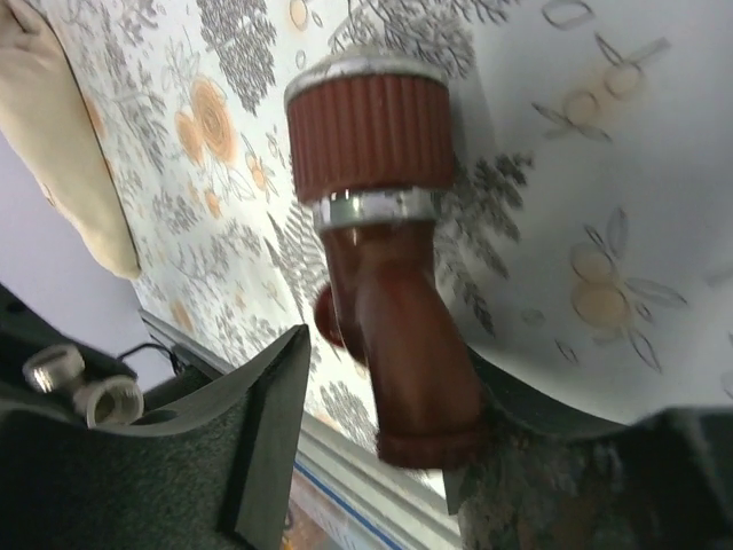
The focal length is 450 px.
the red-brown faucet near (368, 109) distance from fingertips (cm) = 7.9
